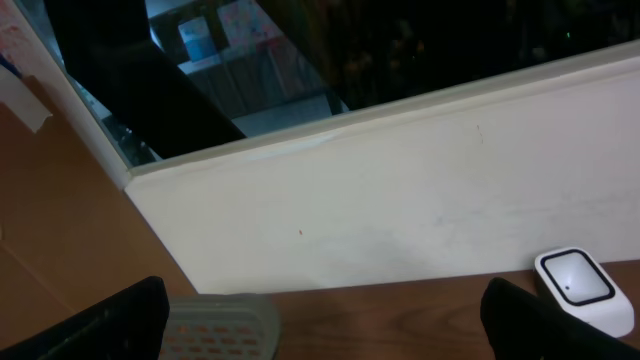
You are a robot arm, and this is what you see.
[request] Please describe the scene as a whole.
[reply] The photograph shows a plain white wall or panel rising behind a brown surface, with a dark, glass-like area above it. A white object with a dark-outlined panel rests at the right, and a greyish slotted container is partly visible at the lower left. Two black gripper fingers extend into view from the lower edges, and a brown panel stands along the left side.
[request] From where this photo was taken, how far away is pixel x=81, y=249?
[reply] 0.586 m.
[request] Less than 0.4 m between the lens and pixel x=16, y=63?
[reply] No.
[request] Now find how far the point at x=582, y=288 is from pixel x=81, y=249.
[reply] 0.844 m.
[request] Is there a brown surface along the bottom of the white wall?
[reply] Yes, a brown surface runs along the base of the white wall.
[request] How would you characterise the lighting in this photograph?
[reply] The lighting is rather dim, with the upper part of the scene and the foreground fingers appearing very dark.
